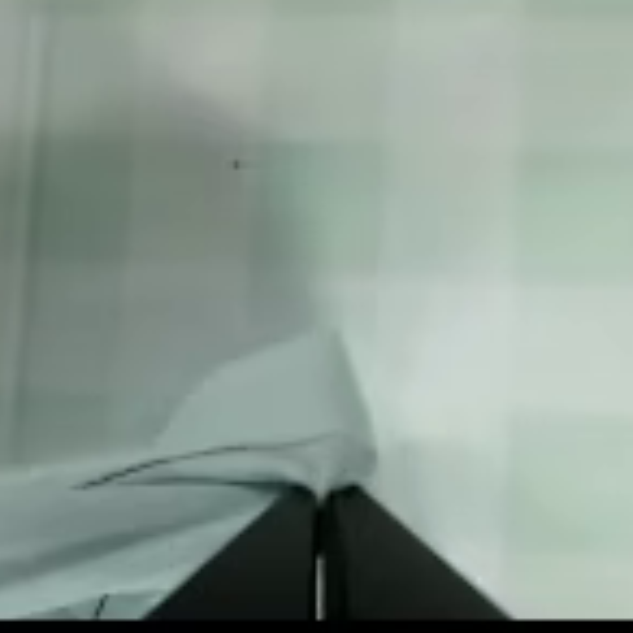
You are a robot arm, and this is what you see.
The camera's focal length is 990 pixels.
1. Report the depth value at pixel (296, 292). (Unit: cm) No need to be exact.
about 30 cm
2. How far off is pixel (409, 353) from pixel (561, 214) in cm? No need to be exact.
about 6 cm
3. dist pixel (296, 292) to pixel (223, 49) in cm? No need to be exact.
about 8 cm
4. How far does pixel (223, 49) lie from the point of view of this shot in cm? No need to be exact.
about 31 cm
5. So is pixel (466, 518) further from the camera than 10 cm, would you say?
yes
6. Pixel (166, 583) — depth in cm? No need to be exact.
about 28 cm
